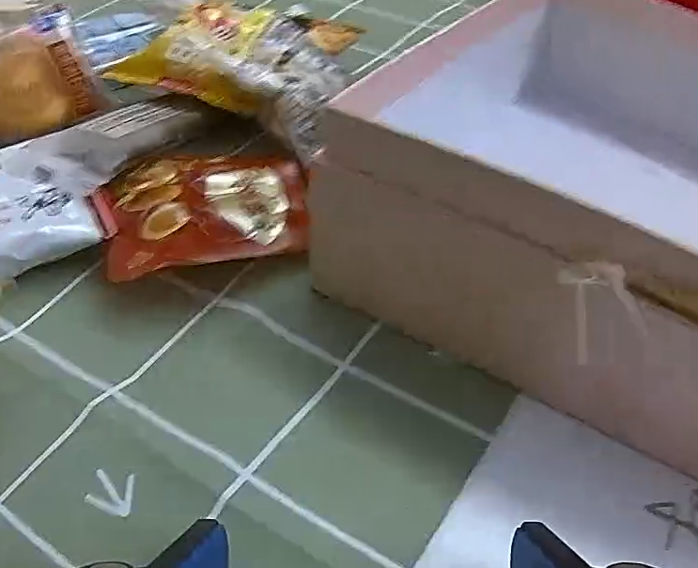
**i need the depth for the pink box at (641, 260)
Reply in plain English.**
The pink box at (641, 260) sits about 150 millimeters away.

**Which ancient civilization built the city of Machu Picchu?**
Machu Picchu was built by the Inca civilization.

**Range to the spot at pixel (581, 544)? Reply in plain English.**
I'd say 160 millimeters.

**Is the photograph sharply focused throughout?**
No, the image is somewhat soft and blurry.

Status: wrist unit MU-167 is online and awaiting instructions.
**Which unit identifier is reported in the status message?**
The reported unit identifier is MU-167.

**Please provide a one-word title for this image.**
Snacks

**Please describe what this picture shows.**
An open box stands on a green cloth with a white grid pattern, beside several packaged items in colorful wrappers, with part of a gripper visible at the bottom edge.

